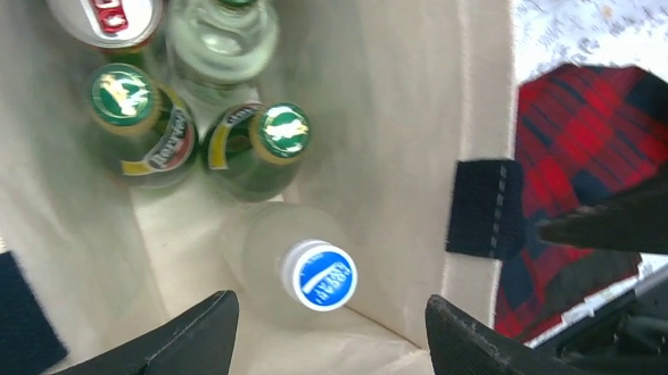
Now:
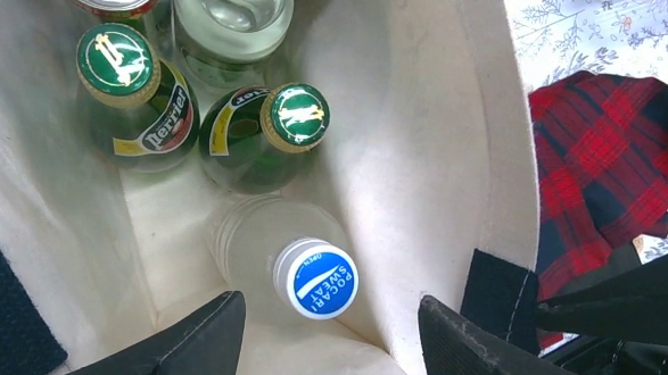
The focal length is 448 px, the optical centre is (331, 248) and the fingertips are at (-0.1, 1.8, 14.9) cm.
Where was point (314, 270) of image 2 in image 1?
[316, 267]
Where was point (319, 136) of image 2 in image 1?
[305, 149]
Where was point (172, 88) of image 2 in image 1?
[171, 112]
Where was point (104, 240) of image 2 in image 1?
[115, 251]
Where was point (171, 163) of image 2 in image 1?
[176, 178]
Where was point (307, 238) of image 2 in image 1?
[309, 239]
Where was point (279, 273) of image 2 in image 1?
[285, 272]
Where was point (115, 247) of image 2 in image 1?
[126, 257]
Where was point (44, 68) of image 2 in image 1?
[61, 98]
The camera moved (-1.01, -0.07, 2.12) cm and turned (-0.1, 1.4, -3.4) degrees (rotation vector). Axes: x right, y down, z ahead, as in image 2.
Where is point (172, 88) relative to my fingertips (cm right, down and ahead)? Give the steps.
Same point in image 1: (171, 112)
Lens distortion: small, but the shift is too small to rely on once the turn is undone
Estimated depth ≈ 21.3 cm
Right of the camera = (x - centre x) × depth / focal length = (172 - 331) × 21.3 / 448 = -7.6 cm
Down from the camera = (y - centre y) × depth / focal length = (88 - 248) × 21.3 / 448 = -7.6 cm
Offset = (right, down, depth) - fingertips = (-7.6, -7.6, 21.3) - (-0.1, 1.8, 14.9) = (-7.5, -9.4, 6.4) cm
Between the fingers? no
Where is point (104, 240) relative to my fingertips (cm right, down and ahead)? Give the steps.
Same point in image 1: (115, 251)
Lens distortion: small
With the camera's turn undone = (115, 251) rotated by (0.1, -1.4, 3.4) degrees = (102, 237)
Disparity in y = 237 - 240 = -3 px, too small to triangulate
Estimated depth ≈ 26.7 cm
Right of the camera ≈ -13.7 cm
Down from the camera ≈ -0.5 cm
Offset = (right, down, depth) - fingertips = (-13.7, -0.5, 26.7) - (-0.1, 1.8, 14.9) = (-13.6, -2.3, 11.8) cm
Between the fingers? no
